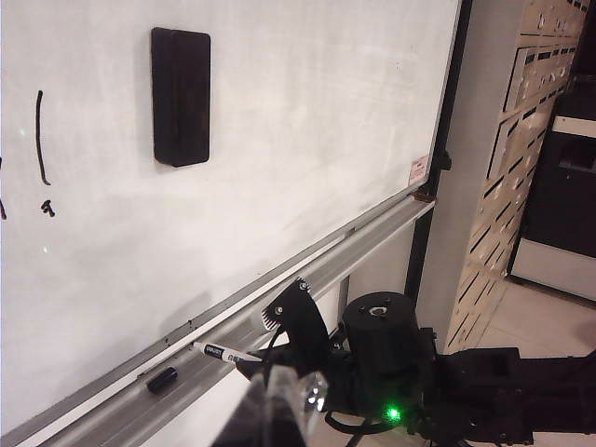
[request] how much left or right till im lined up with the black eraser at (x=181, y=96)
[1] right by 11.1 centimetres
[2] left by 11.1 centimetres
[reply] [2] left by 11.1 centimetres
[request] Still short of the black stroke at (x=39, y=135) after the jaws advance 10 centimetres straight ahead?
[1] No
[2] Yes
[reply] [2] Yes
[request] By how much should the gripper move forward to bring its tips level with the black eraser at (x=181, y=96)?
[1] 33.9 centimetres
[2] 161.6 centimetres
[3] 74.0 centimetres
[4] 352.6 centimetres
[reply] [1] 33.9 centimetres
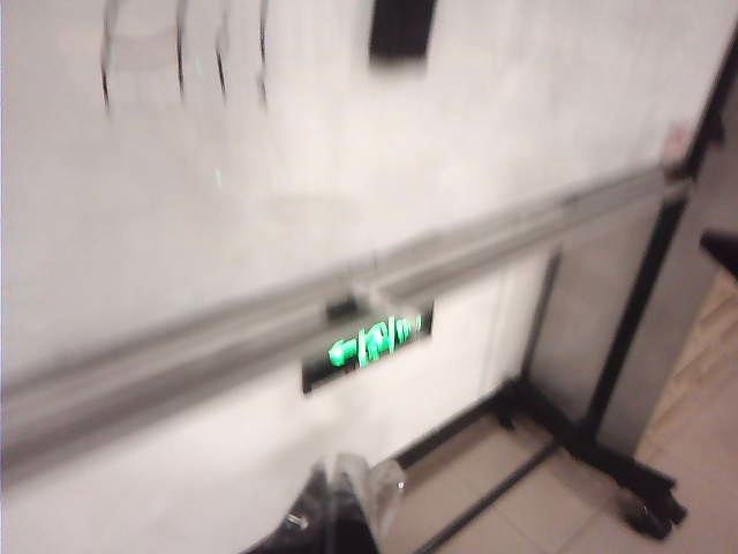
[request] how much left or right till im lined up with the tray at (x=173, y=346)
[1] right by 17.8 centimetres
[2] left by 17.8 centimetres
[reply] [2] left by 17.8 centimetres
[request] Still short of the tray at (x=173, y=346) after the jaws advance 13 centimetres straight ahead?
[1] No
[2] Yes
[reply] [2] Yes
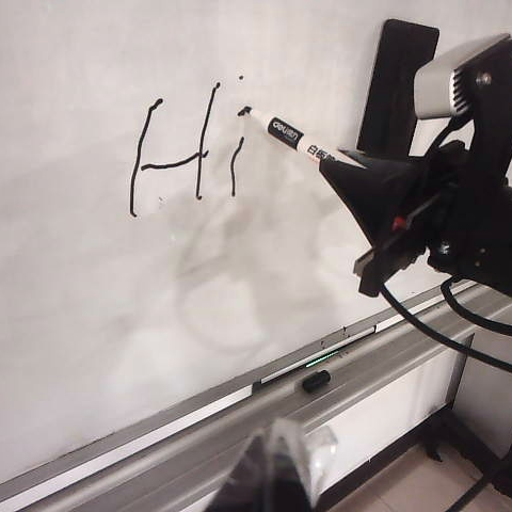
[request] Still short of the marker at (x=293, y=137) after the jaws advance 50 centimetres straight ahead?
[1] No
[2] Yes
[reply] [1] No
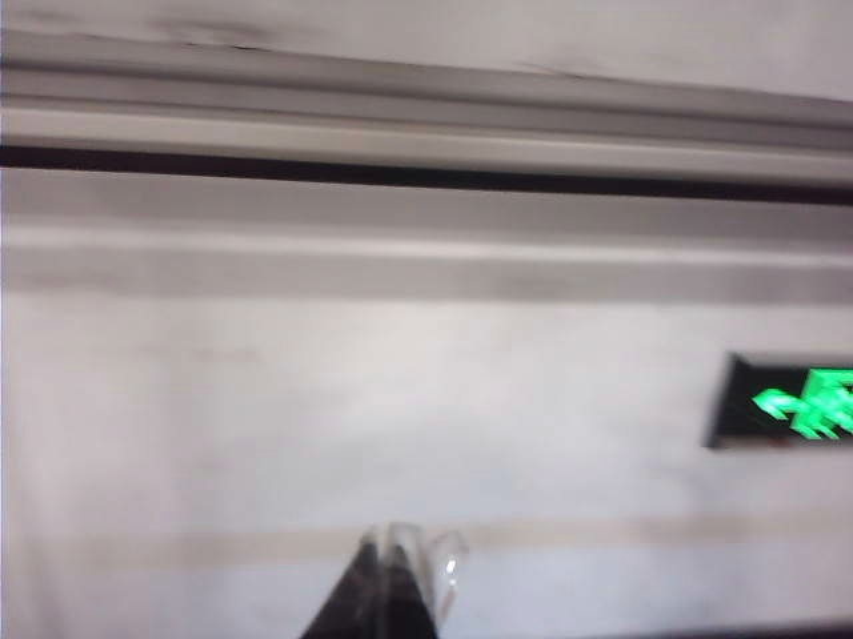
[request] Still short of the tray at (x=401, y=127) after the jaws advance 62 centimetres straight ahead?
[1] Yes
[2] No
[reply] [2] No
